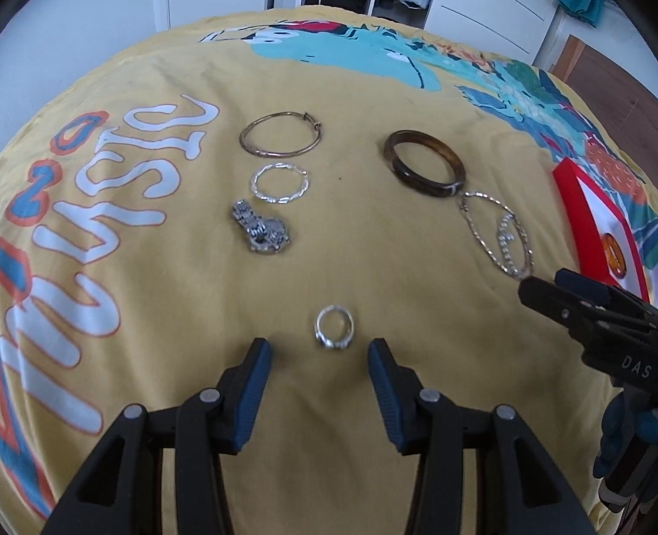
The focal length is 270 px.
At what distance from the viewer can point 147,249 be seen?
0.12m

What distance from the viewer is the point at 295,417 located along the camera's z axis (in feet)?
0.33

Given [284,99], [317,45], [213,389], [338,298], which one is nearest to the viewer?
[213,389]

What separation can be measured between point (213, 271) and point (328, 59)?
361 millimetres

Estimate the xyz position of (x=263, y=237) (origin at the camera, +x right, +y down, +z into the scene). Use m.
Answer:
(-0.037, -0.017, 0.147)

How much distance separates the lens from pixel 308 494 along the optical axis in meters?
0.08

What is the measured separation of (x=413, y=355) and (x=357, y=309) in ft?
0.12

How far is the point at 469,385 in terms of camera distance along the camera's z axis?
11.9 centimetres

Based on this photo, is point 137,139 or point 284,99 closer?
point 137,139

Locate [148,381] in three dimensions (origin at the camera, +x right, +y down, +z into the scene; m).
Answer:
(-0.081, 0.051, 0.091)

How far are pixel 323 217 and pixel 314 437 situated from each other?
121 millimetres

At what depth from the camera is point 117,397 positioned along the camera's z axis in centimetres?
8.3

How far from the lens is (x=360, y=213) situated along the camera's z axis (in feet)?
0.55

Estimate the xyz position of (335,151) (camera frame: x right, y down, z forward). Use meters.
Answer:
(0.006, -0.092, 0.197)

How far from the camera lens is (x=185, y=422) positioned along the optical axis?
5.8cm

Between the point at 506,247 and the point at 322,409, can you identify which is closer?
the point at 322,409

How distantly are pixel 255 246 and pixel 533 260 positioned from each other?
0.710ft

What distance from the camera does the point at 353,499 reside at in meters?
0.08

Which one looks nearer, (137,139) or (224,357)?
(224,357)

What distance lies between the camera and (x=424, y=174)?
198 mm

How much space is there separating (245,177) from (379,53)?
16.68 inches

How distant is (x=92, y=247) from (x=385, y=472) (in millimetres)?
197

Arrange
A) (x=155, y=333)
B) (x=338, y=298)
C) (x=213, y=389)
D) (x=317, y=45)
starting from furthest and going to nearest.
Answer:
1. (x=317, y=45)
2. (x=338, y=298)
3. (x=155, y=333)
4. (x=213, y=389)
